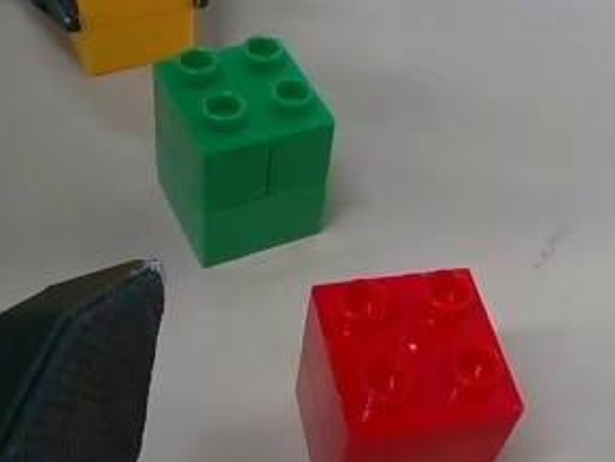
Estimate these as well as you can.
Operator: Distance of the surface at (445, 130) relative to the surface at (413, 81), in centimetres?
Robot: Straight line: 2.0 centimetres.
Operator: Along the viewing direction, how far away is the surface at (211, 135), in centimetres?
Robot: Maybe 17.0 centimetres.
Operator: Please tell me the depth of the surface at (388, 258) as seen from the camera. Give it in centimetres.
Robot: About 19.4 centimetres.
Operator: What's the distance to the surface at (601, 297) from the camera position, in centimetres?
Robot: Somewhere near 19.4 centimetres.
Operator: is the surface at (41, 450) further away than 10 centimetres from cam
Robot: no
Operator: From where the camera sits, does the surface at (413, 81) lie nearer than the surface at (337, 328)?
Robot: no
